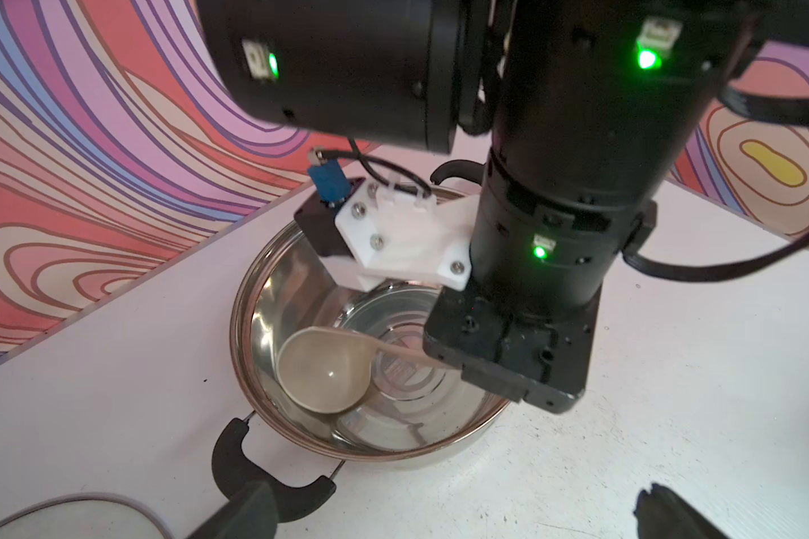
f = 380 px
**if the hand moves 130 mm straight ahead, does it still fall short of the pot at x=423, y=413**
Yes.

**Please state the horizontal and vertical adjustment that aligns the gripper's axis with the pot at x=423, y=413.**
You'd move 3.4 cm left and 18.5 cm down.

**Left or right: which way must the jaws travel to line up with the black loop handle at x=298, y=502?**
I'm going with left.

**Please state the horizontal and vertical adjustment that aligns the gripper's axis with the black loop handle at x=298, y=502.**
Go 9.6 cm left and 12.2 cm down.

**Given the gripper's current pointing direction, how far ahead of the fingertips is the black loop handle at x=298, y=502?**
Around 8.9 cm to go.

